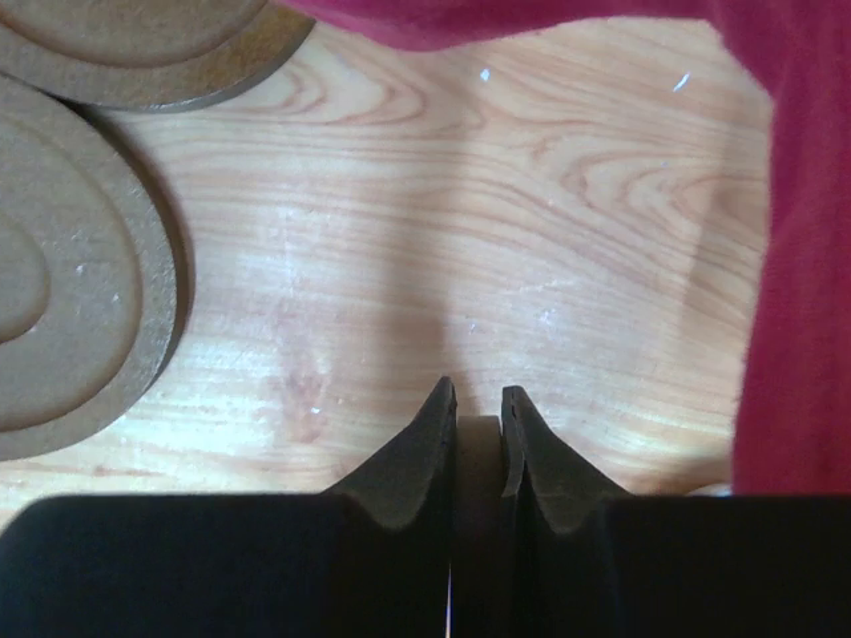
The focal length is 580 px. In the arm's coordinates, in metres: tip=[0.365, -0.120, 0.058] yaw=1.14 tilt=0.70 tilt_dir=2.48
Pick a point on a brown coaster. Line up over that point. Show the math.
Brown coaster: at (47, 285)
Going straight down, the gripper lands at: (463, 352)
Error right in the picture ≈ -0.119 m
Error up in the picture ≈ 0.026 m
Picture right, in the arm's axes = (cos(yaw), sin(yaw)) = (cos(1.14), sin(1.14)) = (0.418, 0.909)
Picture up, in the arm's axes = (-sin(yaw), cos(yaw)) = (-0.909, 0.418)
Move = error right · picture right + error up · picture up = -0.119 · (0.418, 0.909) + 0.026 · (-0.909, 0.418) = (-0.073, -0.097) m
New position = tip + move = (0.365, -0.120) + (-0.073, -0.097) = (0.292, -0.217) m
Distance to move = √((-0.073)² + (-0.097)²) = 0.121 m
Lined up before the move (within 0.02 m)? 0.121 ≥ 0.02, so no
